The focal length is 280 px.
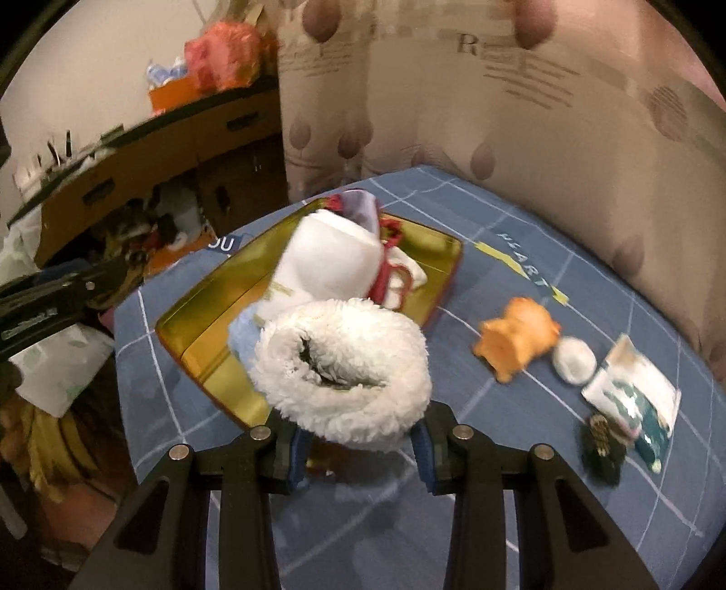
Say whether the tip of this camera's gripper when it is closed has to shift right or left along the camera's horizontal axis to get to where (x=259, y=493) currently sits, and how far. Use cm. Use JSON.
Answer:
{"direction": "left", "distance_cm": 2.6}

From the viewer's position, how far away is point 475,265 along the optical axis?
11.86 inches

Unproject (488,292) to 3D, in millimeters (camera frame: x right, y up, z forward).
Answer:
(133, 17, 273)

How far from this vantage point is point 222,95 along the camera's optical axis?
0.491 meters

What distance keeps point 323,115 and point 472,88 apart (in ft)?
1.102

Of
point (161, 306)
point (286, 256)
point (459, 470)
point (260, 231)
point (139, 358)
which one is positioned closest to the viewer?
point (459, 470)

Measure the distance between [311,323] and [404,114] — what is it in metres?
0.534

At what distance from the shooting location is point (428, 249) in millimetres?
277

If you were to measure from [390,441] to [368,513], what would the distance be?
106 mm

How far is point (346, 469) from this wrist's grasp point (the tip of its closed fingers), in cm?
7.7

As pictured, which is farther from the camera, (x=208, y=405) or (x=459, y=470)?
(x=208, y=405)

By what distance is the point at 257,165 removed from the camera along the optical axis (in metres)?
0.707

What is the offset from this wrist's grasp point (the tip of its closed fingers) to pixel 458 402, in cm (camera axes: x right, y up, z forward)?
(7.2, -3.5, 6.5)

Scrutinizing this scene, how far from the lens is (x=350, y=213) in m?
0.206

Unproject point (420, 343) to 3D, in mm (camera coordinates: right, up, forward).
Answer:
(20, -12, 94)

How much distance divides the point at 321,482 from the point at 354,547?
50mm

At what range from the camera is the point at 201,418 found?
178 millimetres

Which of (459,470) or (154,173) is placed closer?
(459,470)

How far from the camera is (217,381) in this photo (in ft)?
0.655

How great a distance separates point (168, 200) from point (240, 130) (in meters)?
0.384

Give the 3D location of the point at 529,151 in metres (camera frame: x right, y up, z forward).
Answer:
(0.250, 0.234, 0.313)

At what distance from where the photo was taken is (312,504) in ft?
0.472

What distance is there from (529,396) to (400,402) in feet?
0.592

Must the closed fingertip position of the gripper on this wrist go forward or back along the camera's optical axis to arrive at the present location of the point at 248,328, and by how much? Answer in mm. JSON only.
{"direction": "forward", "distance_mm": 43}

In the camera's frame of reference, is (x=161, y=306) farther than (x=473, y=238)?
No

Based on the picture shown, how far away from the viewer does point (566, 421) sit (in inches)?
6.85

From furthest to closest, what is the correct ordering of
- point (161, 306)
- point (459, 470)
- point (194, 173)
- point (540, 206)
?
1. point (194, 173)
2. point (540, 206)
3. point (161, 306)
4. point (459, 470)
